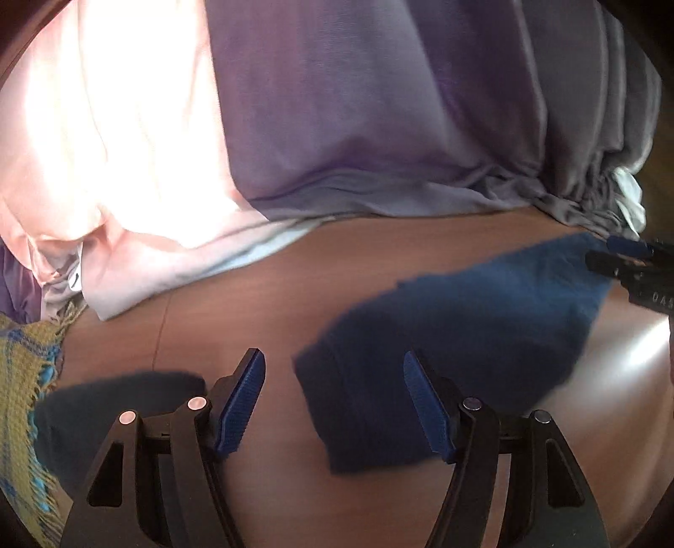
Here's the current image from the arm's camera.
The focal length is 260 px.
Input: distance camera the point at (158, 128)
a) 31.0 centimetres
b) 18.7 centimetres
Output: b
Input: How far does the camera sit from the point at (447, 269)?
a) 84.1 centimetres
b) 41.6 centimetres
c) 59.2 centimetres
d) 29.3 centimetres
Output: d
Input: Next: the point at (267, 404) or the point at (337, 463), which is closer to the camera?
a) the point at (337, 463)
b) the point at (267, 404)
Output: a
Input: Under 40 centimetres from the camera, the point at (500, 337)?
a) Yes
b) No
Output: a
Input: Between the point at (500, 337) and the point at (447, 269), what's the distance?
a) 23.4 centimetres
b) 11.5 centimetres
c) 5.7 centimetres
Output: b
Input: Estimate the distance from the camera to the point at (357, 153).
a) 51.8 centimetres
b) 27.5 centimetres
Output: b
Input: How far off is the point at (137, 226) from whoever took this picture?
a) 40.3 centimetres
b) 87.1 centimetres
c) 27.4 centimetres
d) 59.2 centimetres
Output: c
